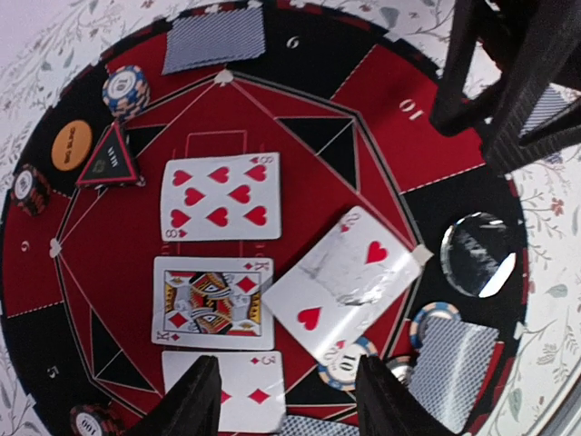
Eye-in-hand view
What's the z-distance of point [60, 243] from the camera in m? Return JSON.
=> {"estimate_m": 0.212}
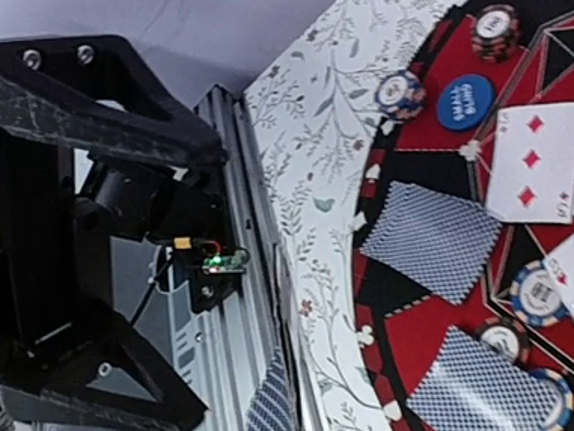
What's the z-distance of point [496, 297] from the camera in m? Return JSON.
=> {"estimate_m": 0.296}
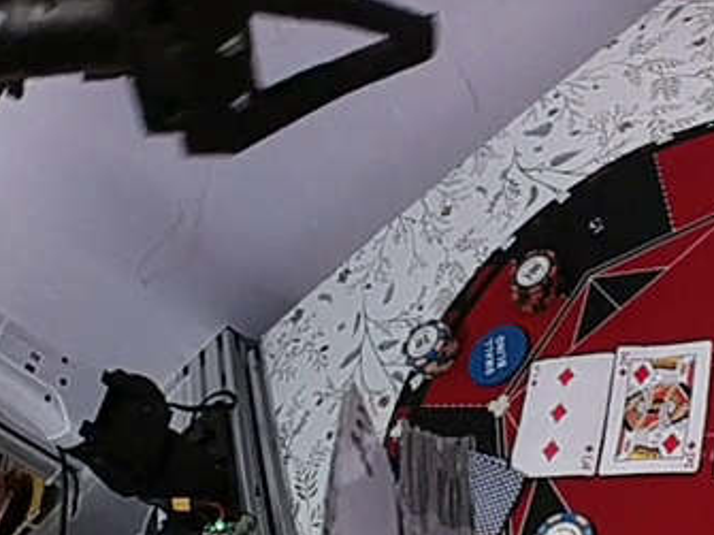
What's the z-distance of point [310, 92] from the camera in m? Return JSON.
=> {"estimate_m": 0.229}
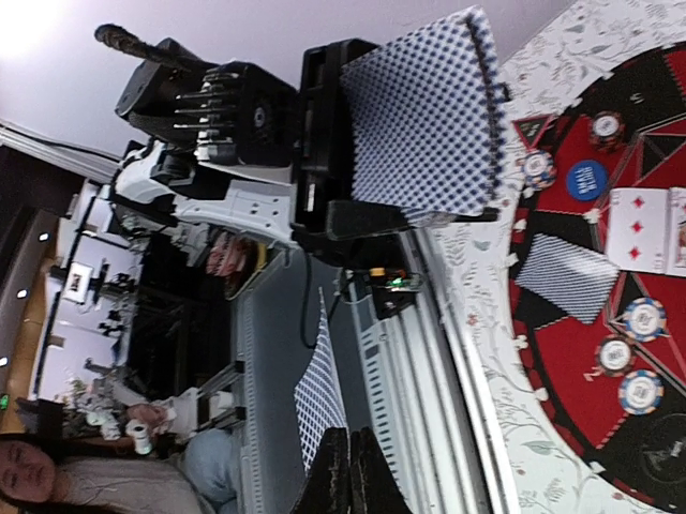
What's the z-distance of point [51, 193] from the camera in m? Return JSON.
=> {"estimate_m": 0.622}
